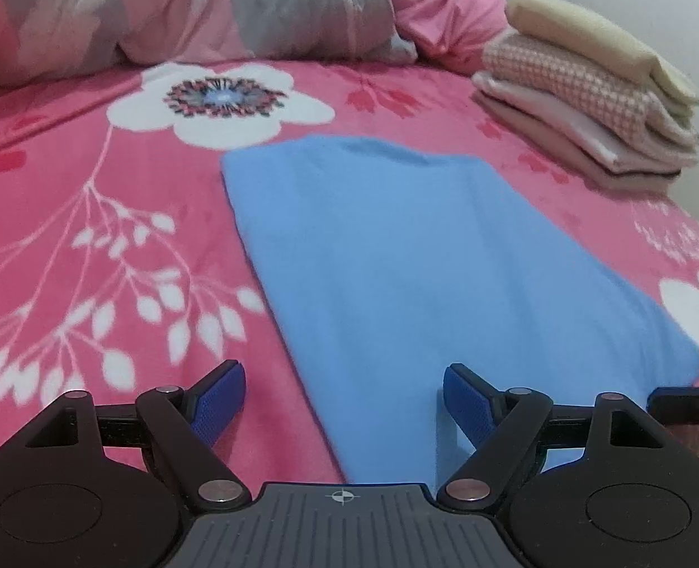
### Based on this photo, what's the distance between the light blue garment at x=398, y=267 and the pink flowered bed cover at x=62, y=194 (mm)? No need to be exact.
A string stretched from the light blue garment at x=398, y=267 to the pink flowered bed cover at x=62, y=194 would measure 226 millimeters.

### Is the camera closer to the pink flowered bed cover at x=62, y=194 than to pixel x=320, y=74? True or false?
true

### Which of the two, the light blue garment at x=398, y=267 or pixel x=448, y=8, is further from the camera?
When the light blue garment at x=398, y=267 and pixel x=448, y=8 are compared by camera distance, the farther is pixel x=448, y=8.

